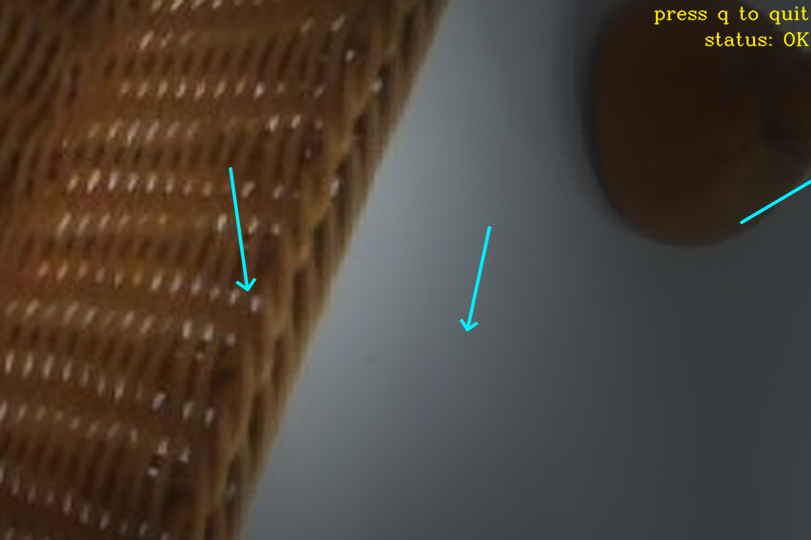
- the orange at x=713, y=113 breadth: 75 mm
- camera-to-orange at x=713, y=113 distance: 434 mm
